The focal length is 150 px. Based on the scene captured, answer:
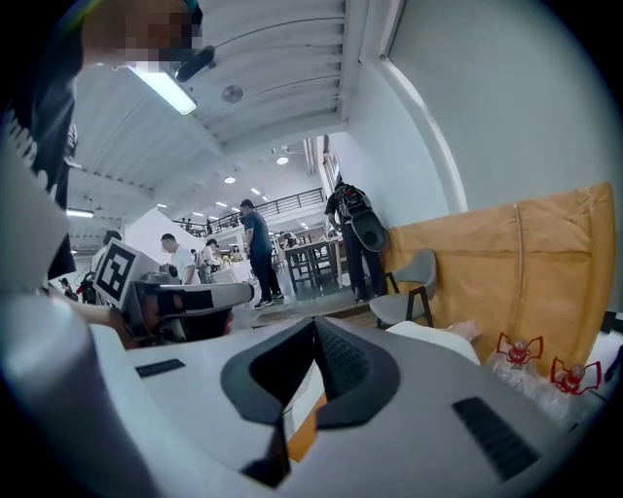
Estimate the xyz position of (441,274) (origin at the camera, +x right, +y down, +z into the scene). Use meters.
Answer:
(0.933, 0.215, 0.839)

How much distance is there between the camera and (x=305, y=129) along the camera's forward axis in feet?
5.945

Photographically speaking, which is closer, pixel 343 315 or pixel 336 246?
pixel 343 315

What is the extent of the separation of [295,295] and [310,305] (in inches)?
19.31

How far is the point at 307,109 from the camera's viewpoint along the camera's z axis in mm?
1635

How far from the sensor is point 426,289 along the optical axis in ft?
2.472

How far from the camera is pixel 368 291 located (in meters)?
1.840

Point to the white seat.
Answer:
(443, 340)

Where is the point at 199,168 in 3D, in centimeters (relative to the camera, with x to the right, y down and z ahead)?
(-186.6, -126.7, 191.4)

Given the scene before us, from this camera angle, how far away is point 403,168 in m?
1.055

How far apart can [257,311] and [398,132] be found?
279.1 cm

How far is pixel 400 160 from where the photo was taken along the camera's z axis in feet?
3.439

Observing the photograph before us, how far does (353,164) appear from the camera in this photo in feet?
7.092

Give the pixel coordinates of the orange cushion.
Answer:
[304, 437]

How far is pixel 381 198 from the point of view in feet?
5.262

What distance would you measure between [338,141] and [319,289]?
2.814 meters

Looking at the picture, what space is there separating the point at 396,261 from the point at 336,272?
46.65 inches

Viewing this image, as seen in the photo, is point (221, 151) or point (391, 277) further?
point (221, 151)

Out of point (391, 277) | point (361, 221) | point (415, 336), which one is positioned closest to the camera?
point (415, 336)
